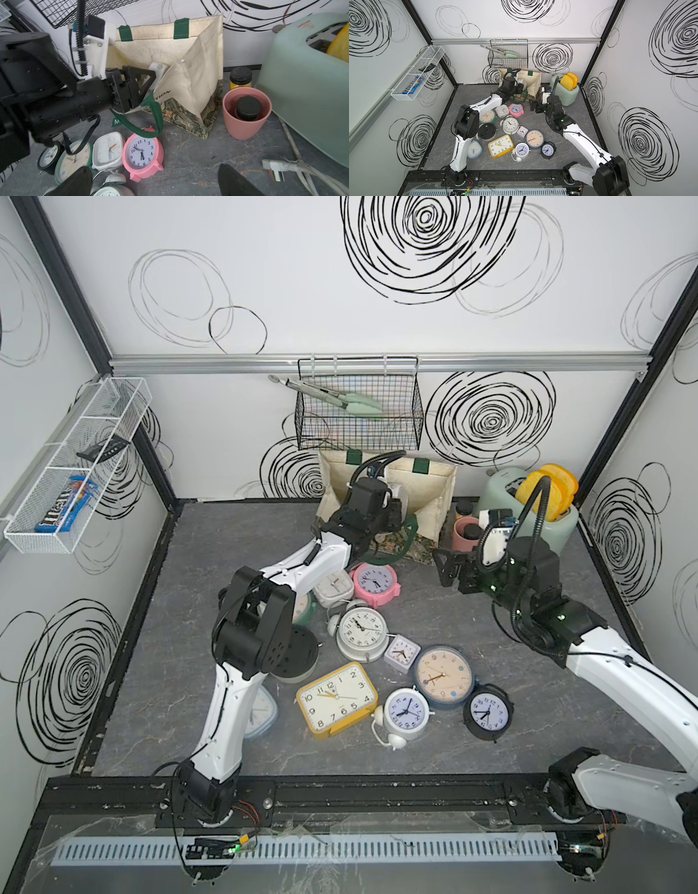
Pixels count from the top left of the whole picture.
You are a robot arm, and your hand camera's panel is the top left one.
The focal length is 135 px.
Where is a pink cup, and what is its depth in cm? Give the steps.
Pixel: (243, 129)
Edges: (245, 87), (250, 137)
Size in pixels = sqrt((250 - 245)^2 + (137 - 87)^2) = 50 px
Physical size ≈ 9.9 cm
Distance from the camera = focal length * physical size / size in pixels = 135 * 9.9 / 50 = 26.7 cm
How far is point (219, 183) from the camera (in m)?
0.094
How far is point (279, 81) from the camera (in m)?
0.269
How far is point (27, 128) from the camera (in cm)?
16.6
